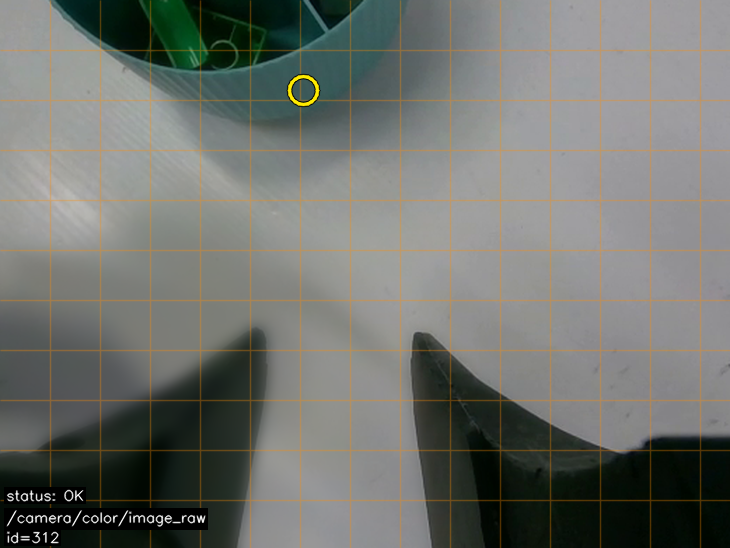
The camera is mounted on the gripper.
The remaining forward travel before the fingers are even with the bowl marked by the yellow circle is 117 mm.
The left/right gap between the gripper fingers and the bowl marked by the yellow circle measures 17 mm left.
